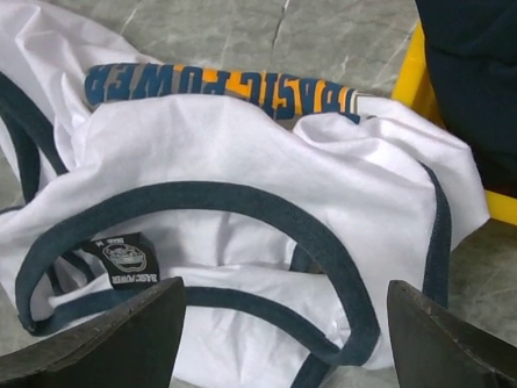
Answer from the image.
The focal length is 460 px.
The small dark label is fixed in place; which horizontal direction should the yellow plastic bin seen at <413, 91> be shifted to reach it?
Left.
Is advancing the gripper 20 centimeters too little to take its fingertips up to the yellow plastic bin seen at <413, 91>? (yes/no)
No.
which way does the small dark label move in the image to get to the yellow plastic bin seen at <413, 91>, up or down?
Up.
